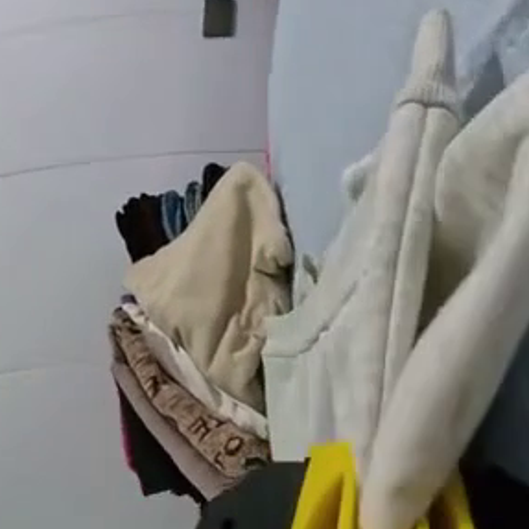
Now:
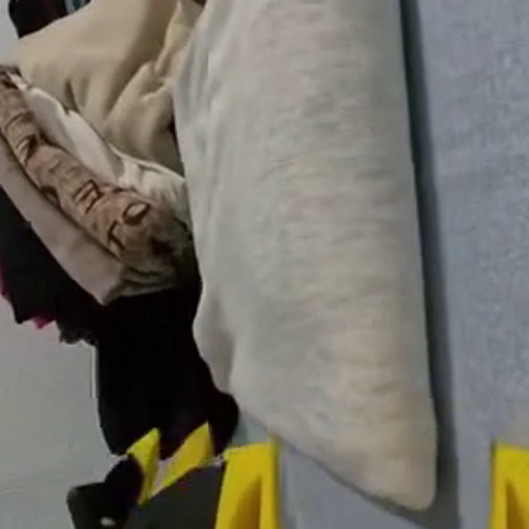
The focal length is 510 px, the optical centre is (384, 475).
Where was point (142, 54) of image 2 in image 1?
[230, 309]
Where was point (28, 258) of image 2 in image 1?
[153, 455]
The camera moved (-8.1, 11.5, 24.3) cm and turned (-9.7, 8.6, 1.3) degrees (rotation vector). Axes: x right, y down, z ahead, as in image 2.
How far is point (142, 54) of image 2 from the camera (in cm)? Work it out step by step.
Same point in image 1: (230, 309)
Lens distortion: too large to triangulate
Depth ≈ 45.6 cm
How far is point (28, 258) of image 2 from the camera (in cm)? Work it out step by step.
Same point in image 1: (153, 455)
Lens distortion: too large to triangulate
Depth ≈ 52.4 cm
